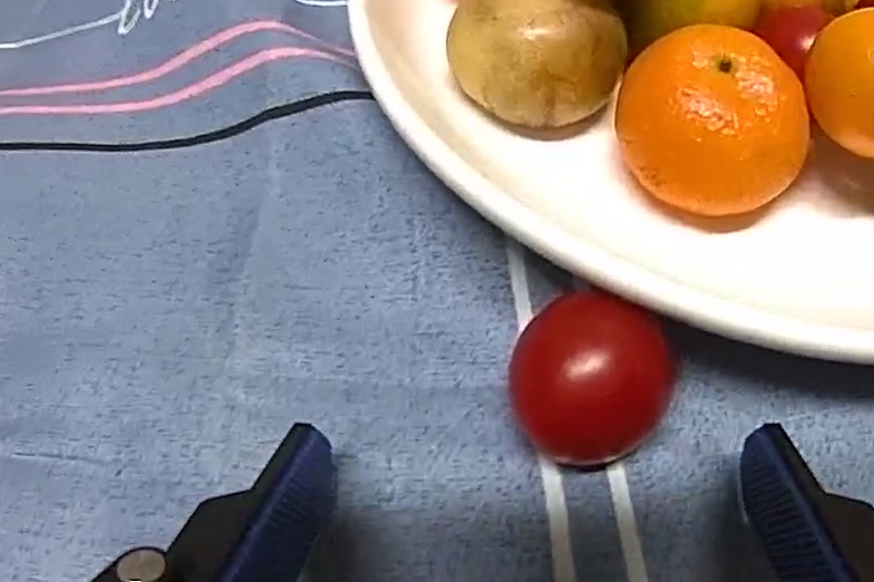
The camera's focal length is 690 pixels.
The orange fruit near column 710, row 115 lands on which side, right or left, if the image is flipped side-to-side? left
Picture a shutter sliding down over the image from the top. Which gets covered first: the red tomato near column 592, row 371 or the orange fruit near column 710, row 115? the orange fruit
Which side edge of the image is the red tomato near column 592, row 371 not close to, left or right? left
